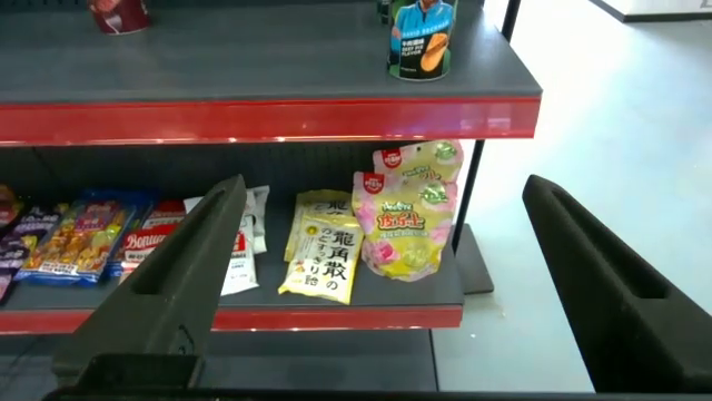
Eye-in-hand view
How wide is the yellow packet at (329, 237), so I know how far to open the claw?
11.9 centimetres
